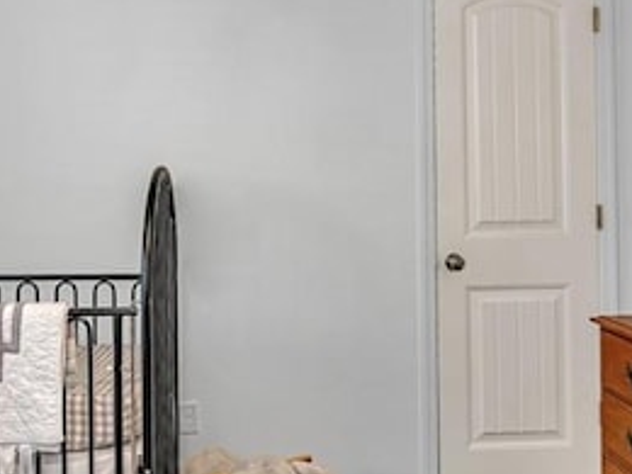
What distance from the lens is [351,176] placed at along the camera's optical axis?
116 inches

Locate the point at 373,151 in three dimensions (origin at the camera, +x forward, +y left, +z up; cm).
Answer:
(294, -20, 31)

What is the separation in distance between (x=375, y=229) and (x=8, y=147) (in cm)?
136

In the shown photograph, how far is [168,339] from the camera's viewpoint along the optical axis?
2.56m

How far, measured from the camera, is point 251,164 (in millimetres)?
2900

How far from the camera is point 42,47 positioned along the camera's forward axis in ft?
9.17

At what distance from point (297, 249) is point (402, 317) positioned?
0.45m

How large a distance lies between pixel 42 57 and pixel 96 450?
147 cm

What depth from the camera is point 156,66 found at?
2.84 meters

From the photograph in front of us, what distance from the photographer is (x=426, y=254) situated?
2.97 meters

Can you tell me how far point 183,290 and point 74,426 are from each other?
941 millimetres

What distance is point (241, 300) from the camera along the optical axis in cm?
293

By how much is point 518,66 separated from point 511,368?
3.59 feet

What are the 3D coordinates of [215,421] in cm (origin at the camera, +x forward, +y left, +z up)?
(295, 37, -66)

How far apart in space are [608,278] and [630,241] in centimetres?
16

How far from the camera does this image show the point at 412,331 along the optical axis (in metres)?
3.00

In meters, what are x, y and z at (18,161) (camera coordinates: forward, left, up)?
(2.81, 1.07, 0.27)

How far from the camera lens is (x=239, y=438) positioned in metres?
2.97
